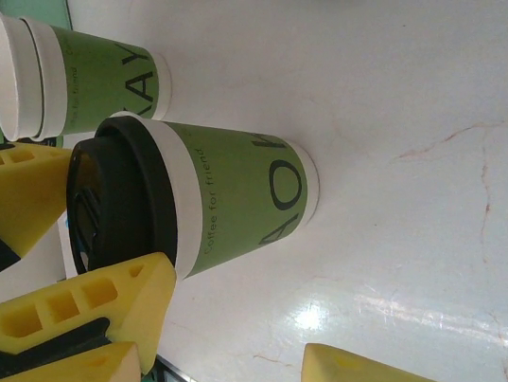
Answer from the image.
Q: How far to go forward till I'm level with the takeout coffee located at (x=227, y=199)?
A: ~8.4 centimeters
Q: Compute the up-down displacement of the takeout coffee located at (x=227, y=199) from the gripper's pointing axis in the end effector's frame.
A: 0.9 centimeters up
